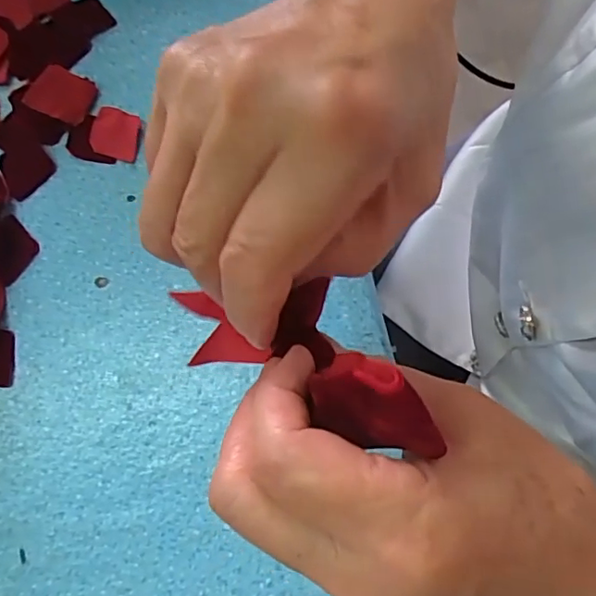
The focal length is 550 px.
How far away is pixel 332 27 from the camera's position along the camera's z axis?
0.502 ft

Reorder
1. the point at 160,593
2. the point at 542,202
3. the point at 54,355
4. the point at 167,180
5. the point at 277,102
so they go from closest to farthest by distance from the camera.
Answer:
1. the point at 277,102
2. the point at 167,180
3. the point at 542,202
4. the point at 160,593
5. the point at 54,355

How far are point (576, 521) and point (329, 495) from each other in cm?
7.6

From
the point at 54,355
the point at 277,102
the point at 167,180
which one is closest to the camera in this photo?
the point at 277,102

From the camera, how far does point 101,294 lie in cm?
35.6

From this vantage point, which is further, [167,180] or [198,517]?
[198,517]

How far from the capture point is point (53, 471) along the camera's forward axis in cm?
33.1

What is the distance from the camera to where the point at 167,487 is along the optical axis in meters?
0.327

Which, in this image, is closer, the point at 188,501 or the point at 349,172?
the point at 349,172

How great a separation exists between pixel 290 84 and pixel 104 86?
30.8cm

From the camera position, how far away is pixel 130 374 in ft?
1.124

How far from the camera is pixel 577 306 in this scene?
24.0cm

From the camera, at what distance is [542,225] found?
0.802 feet

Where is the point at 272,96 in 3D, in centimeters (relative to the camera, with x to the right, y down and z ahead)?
(-0.6, -4.9, 13.5)

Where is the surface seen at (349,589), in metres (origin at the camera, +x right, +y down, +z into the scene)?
(0.014, 0.078, 0.148)

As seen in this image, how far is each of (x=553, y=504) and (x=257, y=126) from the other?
134 mm

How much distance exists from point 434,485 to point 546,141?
152mm

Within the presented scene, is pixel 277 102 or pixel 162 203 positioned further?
pixel 162 203

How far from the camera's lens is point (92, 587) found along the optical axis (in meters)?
0.315

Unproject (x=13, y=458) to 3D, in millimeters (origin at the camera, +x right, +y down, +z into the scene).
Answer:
(-171, 96, 333)

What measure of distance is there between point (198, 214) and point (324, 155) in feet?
0.142

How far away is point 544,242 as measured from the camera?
247 millimetres

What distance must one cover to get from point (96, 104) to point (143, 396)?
207 millimetres
